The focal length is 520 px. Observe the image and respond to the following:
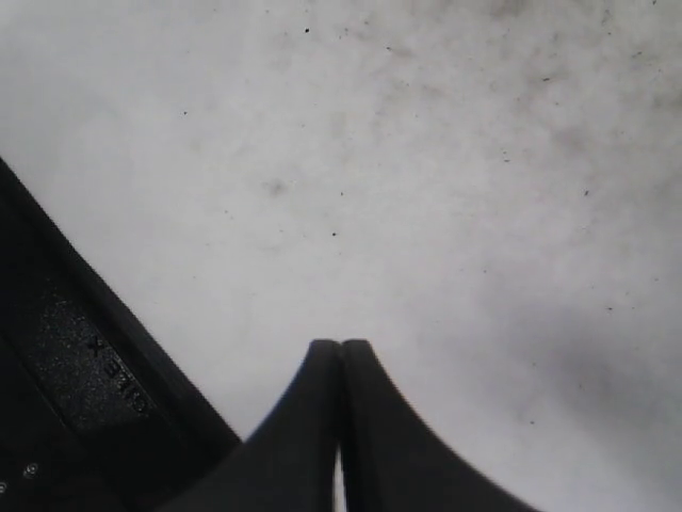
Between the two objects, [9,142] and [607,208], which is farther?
[9,142]

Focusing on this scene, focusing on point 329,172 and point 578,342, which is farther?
point 329,172

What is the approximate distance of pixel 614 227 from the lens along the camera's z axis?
20.8cm

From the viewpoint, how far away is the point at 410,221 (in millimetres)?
238

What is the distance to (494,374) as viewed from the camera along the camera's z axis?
234 millimetres

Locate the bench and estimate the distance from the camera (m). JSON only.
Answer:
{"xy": [447, 160], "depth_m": 0.228}

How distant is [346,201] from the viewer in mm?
248

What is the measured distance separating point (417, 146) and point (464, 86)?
0.032 m

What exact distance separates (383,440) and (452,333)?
0.554ft

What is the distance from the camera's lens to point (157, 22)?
10.67 inches

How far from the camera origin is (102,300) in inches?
12.14

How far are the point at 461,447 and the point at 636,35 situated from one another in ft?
0.620

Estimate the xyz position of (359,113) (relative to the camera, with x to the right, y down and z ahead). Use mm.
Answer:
(8, -55, 239)

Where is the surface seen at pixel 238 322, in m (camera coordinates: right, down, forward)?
(-0.057, 0.048, 0.280)

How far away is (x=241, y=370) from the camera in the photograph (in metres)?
0.284

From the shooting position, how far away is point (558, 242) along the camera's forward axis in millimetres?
217

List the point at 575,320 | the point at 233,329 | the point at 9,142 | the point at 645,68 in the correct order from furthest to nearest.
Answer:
the point at 9,142
the point at 233,329
the point at 575,320
the point at 645,68

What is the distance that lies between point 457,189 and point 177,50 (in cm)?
16.0
